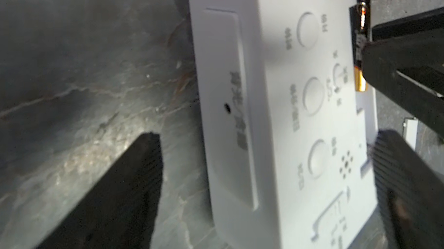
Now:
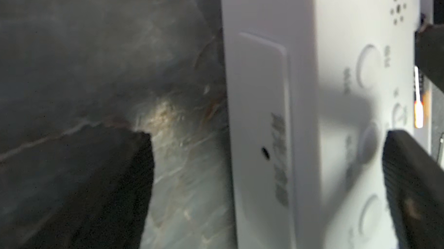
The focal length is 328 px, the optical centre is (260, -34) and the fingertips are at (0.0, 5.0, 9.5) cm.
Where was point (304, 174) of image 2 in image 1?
[257, 117]
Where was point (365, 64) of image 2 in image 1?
[304, 27]
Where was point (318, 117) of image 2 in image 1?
[265, 67]
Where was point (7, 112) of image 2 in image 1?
[9, 75]
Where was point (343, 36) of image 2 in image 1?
[283, 3]
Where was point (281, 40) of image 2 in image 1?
[234, 9]
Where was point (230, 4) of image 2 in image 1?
out of view
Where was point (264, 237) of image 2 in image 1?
[229, 185]
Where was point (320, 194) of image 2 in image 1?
[270, 132]
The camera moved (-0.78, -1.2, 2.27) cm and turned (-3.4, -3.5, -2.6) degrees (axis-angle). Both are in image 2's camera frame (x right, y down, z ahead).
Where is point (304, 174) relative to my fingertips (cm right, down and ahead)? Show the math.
In image 1: (257, 117)
Lens distortion: small
Corrected for the turn = (257, 117) rotated by (3.4, 3.5, 2.6) degrees = (271, 94)
Shift in y = 94 − 174 = -80 px
Pixels from centre = 94 − (-34) = 128 px
Depth = (focal length × move down − pixels from centre × move ahead) / shift = (328 × (-1.2) − 128 × 2.27) / (-80) = (-393.6 − 290.56) / (-80) = -684.16 / (-80) = 8.6 cm
Right of the camera ≈ 1.2 cm
Down from the camera ≈ 5.1 cm
Offset = (right, down, depth) − fingertips = (1.2, 5.1, 8.6) − (0.0, 5.0, 9.5) = (1.2, 0.1, -0.9) cm
Between the fingers? yes
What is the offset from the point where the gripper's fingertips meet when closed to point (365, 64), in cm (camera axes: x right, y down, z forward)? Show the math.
In image 1: (304, 27)
Lens distortion: small
Corrected for the turn = (304, 27) rotated by (3.4, 3.5, 2.6) degrees = (322, 10)
Shift in y = 10 − 64 = -54 px
Pixels from centre = 10 − (-34) = 44 px
Depth = (focal length × move down − pixels from centre × move ahead) / shift = (328 × (-1.2) − 44 × 2.27) / (-54) = (-393.6 − 99.88) / (-54) = -493.48 / (-54) = 9.1 cm
Right of the camera = (x − centre x) × depth / focal length = (365 − 260) × 9.1 / 328 = 2.9 cm
Down from the camera = (y − centre y) × depth / focal length = (64 − (-34)) × 9.1 / 328 = 2.7 cm
Offset = (right, down, depth) − fingertips = (2.9, 2.7, 9.1) − (0.0, 5.0, 9.5) = (2.9, -2.3, -0.4) cm
Between the fingers? no
